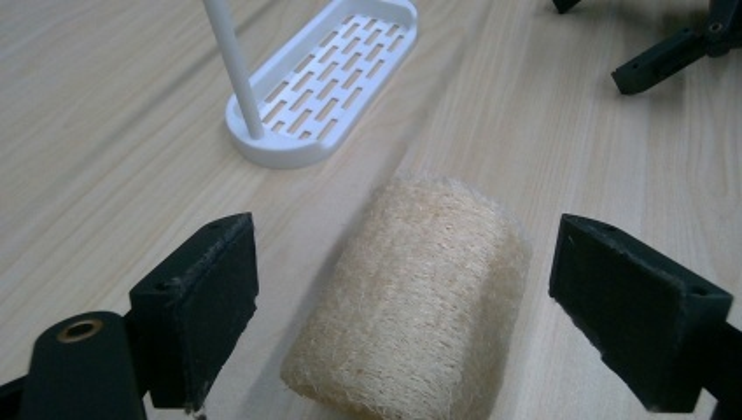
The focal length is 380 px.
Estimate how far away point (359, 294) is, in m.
0.109
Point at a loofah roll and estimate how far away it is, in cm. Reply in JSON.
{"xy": [398, 354], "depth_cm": 9.6}
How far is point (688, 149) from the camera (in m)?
0.215
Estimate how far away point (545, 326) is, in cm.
16.0
